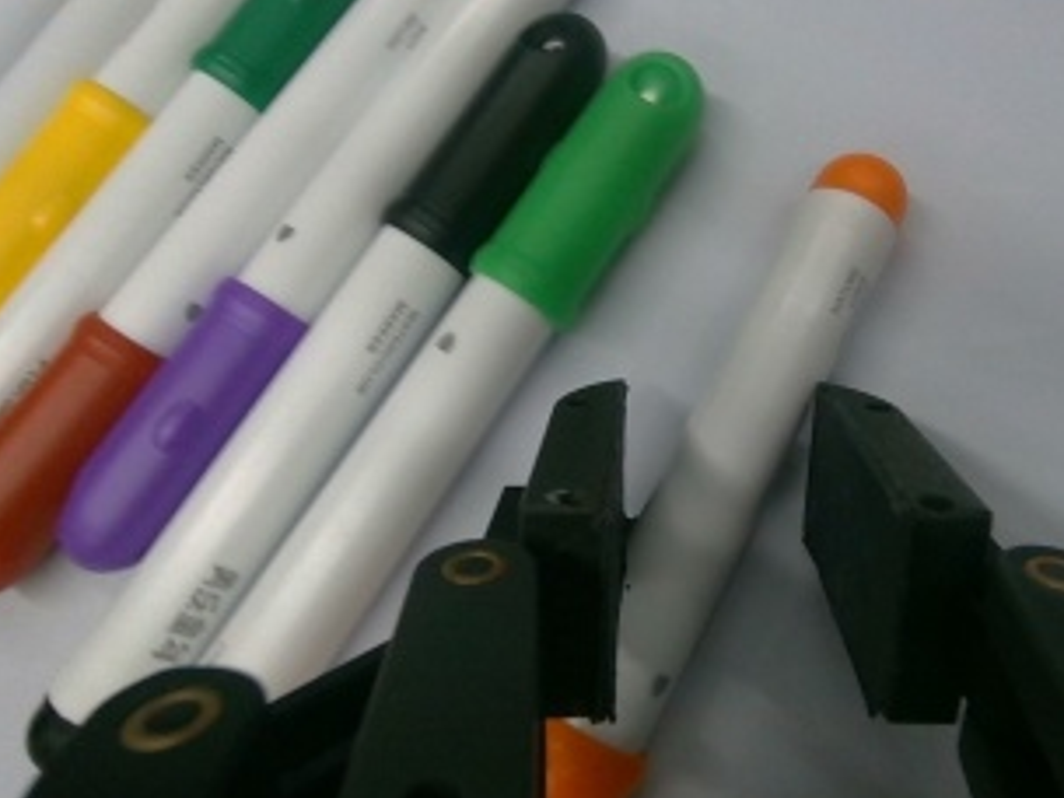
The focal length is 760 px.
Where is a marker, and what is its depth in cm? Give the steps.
Pixel: (687, 537)
Edges: (673, 462), (758, 503)
Span in pixels = √((758 − 673)² + (503 − 462)²) = 94 px
Actual span ≈ 1.4 cm
Depth = focal length × actual span ÷ span in pixels = 760 × 1.4 ÷ 94 = 11.3 cm
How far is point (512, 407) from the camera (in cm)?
12.1
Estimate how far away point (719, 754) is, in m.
0.105
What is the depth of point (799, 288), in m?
0.112
